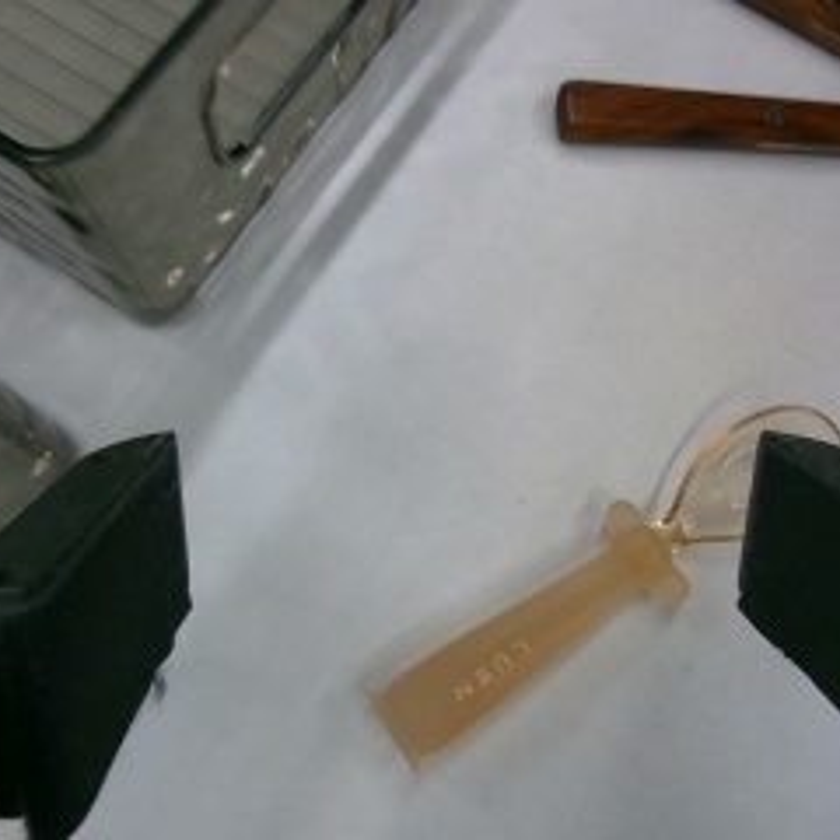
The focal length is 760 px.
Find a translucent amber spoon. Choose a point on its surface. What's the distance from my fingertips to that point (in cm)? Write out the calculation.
Where the fingertips would meet: pixel (470, 471), depth ~ 11.4 cm
Translucent amber spoon: pixel (453, 687), depth ~ 17.7 cm
Forward = object depth - fingertip depth = 17.7 - 11.4 = 6.3 cm
Right of the fingertips ~ 0.2 cm
Down from the fingertips ~ 5.5 cm
Straight-line distance = sqrt(forward**2 + right**2 + down**2) = sqrt(6.3**2 + 0.2**2 + 5.5**2) = 8.4 cm
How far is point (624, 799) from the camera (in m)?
0.175
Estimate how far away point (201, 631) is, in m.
0.179
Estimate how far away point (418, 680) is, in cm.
17.6
